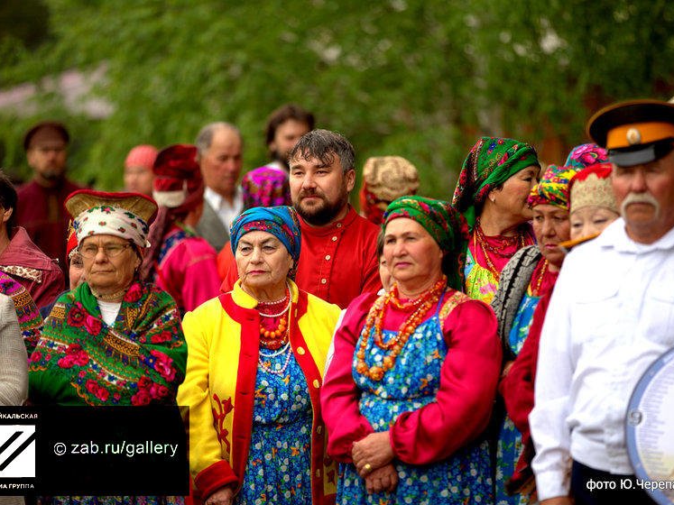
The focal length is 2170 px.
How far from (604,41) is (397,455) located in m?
11.9

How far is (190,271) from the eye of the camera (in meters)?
13.2

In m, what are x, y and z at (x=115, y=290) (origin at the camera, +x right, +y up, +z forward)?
(-1.05, -0.18, 10.23)

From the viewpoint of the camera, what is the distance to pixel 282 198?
13734mm

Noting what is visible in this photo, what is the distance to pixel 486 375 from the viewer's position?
8766 millimetres

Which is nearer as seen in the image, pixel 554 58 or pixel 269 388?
pixel 269 388

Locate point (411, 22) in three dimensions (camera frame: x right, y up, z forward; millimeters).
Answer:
(844, 2589, 24485)

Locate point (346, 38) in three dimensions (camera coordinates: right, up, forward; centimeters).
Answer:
(11, 243, 2464)

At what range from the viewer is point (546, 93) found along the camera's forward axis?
2166 centimetres

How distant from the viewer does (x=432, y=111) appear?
24860 mm

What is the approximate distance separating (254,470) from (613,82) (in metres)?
11.3

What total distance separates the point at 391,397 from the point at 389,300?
548 mm

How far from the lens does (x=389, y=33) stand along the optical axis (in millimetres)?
24703

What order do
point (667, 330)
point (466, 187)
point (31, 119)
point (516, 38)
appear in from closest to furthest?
1. point (667, 330)
2. point (466, 187)
3. point (516, 38)
4. point (31, 119)

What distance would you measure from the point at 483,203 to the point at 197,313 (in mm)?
1555

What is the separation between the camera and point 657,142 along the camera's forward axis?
7.73 m

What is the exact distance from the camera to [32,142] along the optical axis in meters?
18.0

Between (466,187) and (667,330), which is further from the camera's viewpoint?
(466,187)

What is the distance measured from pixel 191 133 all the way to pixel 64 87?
820 centimetres

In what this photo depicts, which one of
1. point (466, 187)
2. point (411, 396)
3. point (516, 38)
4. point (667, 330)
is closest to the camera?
point (667, 330)

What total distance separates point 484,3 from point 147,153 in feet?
15.2

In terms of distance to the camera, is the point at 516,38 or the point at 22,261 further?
the point at 516,38

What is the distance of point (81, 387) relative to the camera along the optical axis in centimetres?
979
